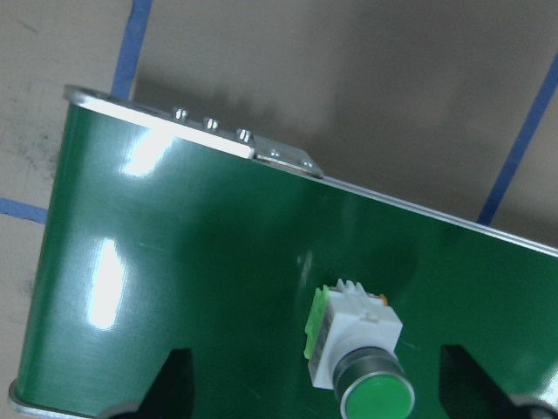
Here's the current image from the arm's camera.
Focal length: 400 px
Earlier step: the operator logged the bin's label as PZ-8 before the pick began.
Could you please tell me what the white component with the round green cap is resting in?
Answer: It is resting in a green bin or tray with a metal rim.
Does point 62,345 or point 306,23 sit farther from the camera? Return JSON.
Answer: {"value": "point 306,23"}
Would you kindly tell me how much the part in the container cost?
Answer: The photo can't show its price.
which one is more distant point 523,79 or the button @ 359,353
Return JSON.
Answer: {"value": "point 523,79"}
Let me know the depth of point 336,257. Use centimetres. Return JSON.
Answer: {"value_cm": 19.3}
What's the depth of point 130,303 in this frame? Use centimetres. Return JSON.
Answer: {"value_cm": 18.9}
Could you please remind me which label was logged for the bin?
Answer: PZ-8
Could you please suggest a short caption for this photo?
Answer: Gripper above a component in a bin
